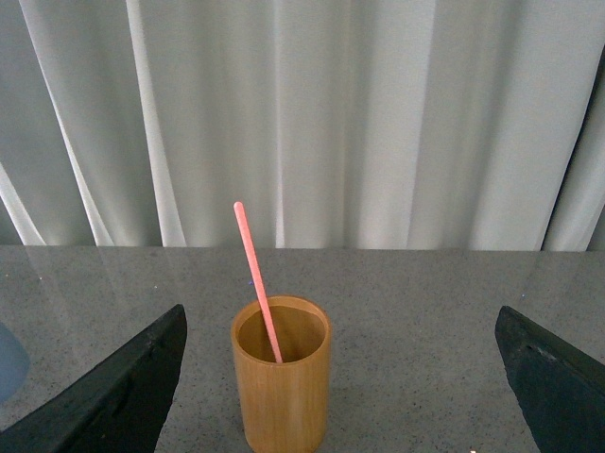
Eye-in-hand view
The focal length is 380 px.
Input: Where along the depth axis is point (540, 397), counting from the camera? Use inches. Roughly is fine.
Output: 3 inches, roughly.
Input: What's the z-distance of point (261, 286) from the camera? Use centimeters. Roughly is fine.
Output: 33 centimeters or so.
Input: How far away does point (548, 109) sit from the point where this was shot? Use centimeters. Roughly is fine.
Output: I'd say 53 centimeters.
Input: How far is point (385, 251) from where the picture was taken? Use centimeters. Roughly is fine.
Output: That's 64 centimeters.
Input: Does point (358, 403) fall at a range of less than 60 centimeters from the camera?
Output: yes
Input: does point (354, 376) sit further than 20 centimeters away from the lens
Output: yes
